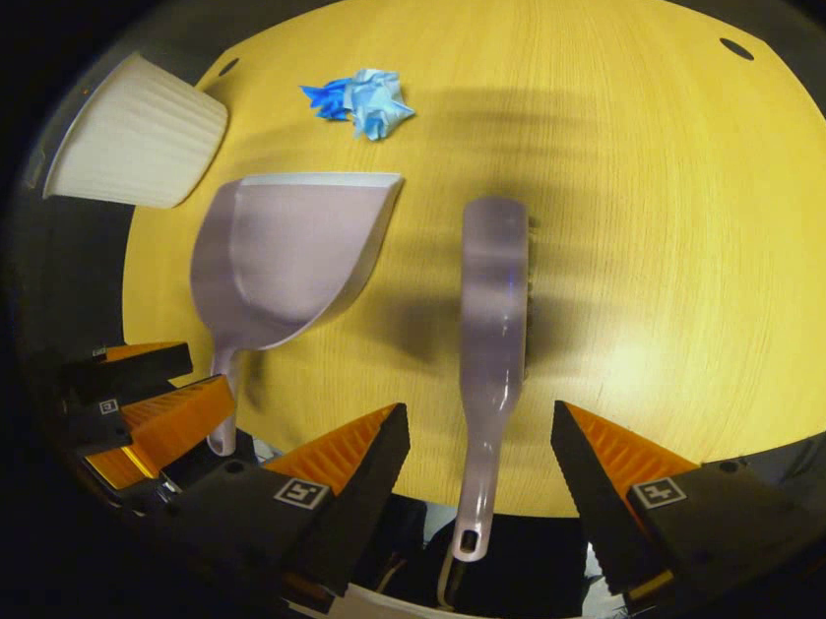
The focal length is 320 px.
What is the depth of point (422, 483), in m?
0.235
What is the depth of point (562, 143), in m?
0.186
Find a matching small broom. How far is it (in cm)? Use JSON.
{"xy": [492, 302], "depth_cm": 16.1}
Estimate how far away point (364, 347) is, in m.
0.232
